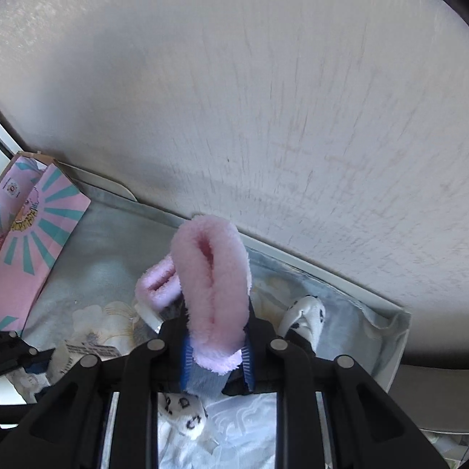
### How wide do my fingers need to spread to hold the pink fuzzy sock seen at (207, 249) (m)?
0.031

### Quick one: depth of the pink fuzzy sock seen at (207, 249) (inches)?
4.6

